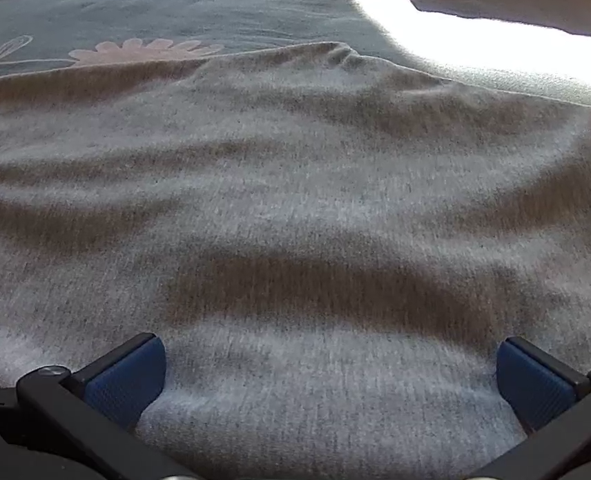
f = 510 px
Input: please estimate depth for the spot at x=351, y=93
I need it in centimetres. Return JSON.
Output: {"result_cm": 26.6}
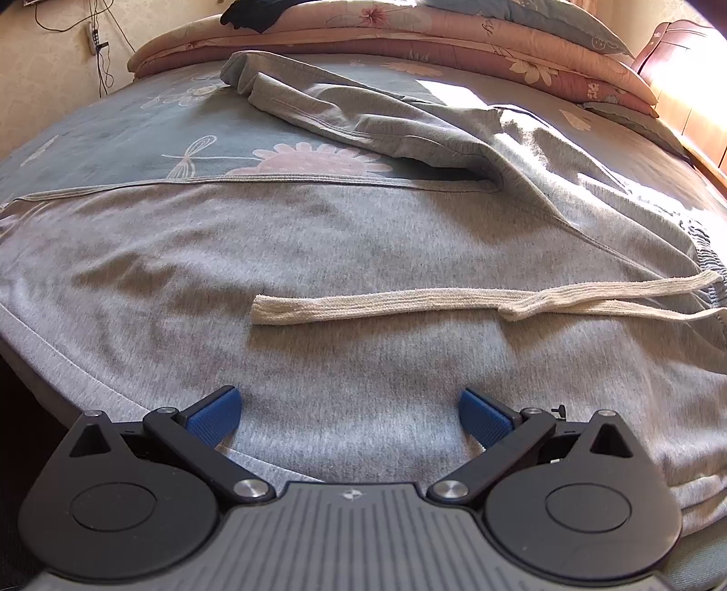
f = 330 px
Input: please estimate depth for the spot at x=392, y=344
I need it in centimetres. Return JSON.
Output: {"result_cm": 16.5}
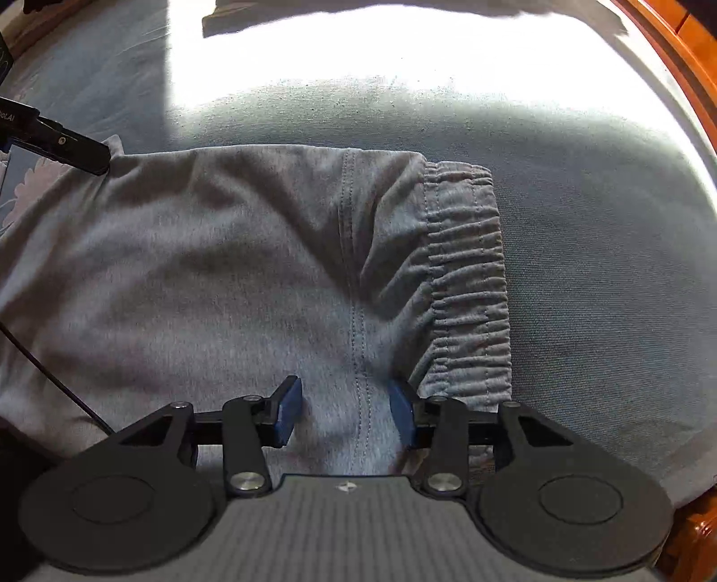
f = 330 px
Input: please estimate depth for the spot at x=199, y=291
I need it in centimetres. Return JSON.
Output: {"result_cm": 18.1}
